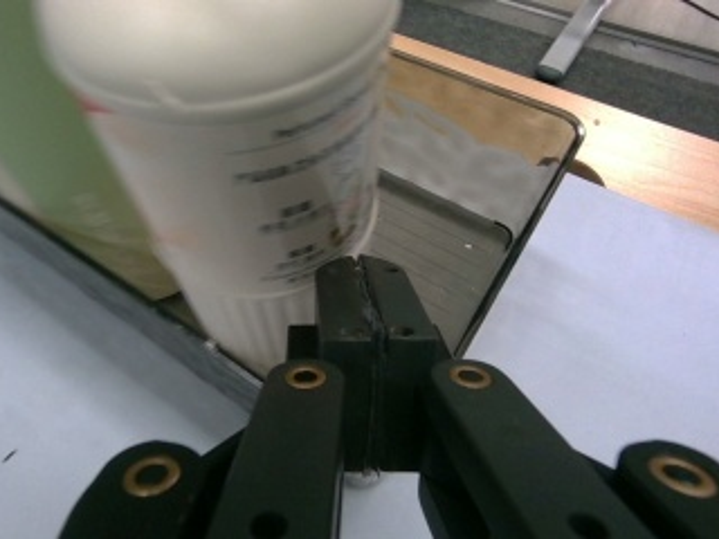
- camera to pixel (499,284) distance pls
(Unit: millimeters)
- 160 mm
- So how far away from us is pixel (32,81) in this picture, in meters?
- 0.122 m
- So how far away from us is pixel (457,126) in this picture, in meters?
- 0.230 m
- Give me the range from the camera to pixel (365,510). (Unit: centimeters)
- 19.1 cm
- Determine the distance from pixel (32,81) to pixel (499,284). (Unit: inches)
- 5.8 in
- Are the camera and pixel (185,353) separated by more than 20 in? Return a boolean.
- false
